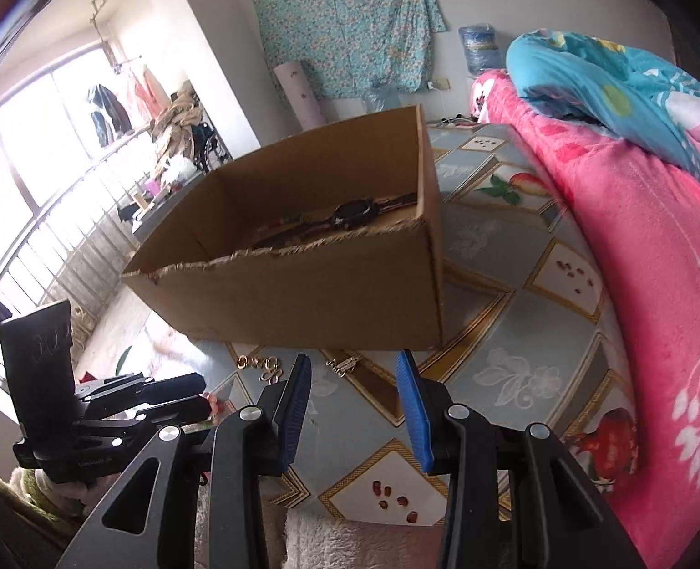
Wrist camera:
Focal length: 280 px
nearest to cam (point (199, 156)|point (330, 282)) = point (330, 282)
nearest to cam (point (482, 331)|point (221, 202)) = point (482, 331)
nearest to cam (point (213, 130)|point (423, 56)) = point (423, 56)
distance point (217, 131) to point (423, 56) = 1.58 metres
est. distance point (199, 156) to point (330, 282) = 2.23 metres
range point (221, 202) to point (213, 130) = 2.08 metres
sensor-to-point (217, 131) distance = 1.70 metres
